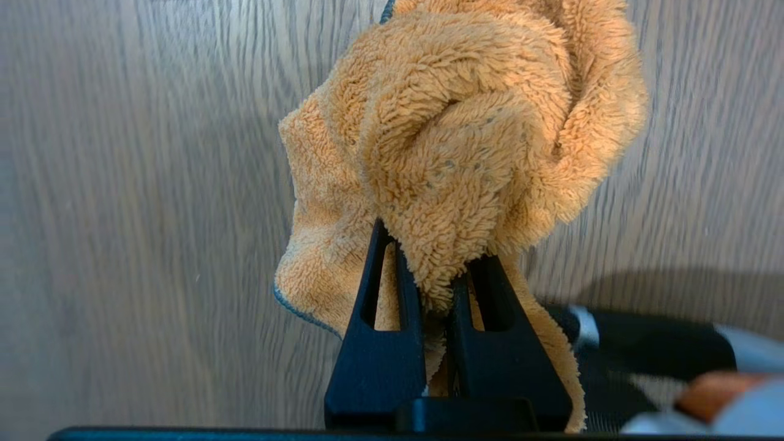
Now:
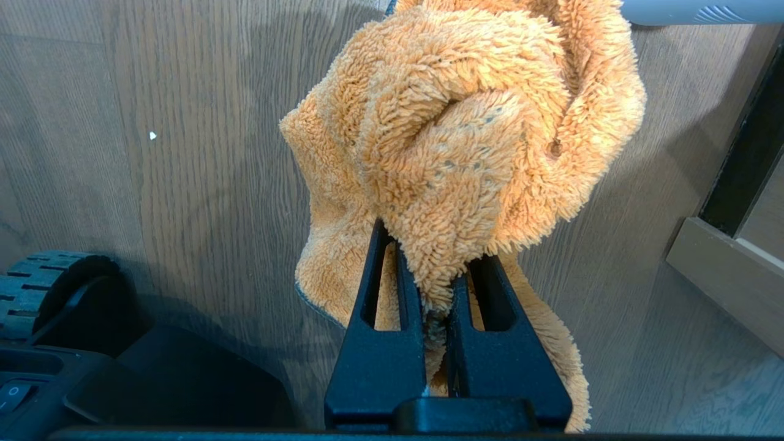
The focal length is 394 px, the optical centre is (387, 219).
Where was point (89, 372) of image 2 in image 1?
out of view
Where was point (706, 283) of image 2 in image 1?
out of view
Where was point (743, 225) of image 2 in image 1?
out of view
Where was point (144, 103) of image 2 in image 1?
out of view
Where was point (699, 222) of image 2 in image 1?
out of view
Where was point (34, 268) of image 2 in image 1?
out of view
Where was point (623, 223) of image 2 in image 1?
out of view
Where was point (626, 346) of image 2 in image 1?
out of view
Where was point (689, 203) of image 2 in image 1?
out of view
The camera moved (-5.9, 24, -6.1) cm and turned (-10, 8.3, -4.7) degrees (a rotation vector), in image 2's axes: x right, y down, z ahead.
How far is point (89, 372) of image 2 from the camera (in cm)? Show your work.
Match in image 1: out of view, so can't triangulate
Depth by eye ≈ 28.9 cm
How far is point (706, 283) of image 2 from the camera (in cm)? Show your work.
Match in image 1: out of view, so can't triangulate
Depth by eye ≈ 40.4 cm
